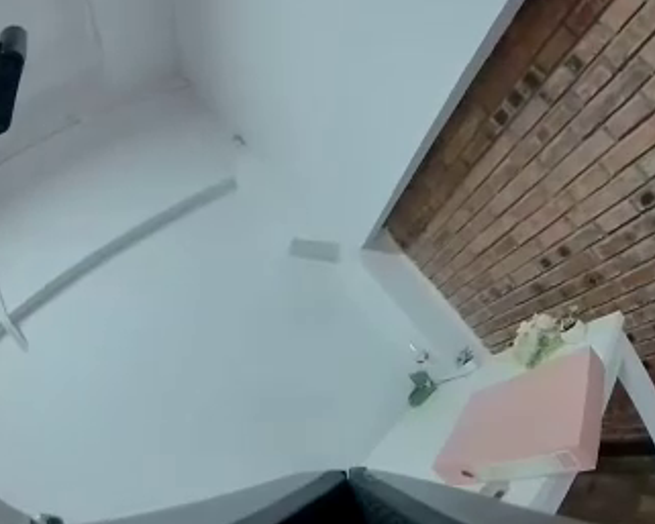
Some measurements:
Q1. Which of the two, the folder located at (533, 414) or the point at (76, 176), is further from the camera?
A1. The point at (76, 176).

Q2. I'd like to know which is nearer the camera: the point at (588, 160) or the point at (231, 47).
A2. The point at (588, 160).

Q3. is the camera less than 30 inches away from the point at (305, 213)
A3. No.

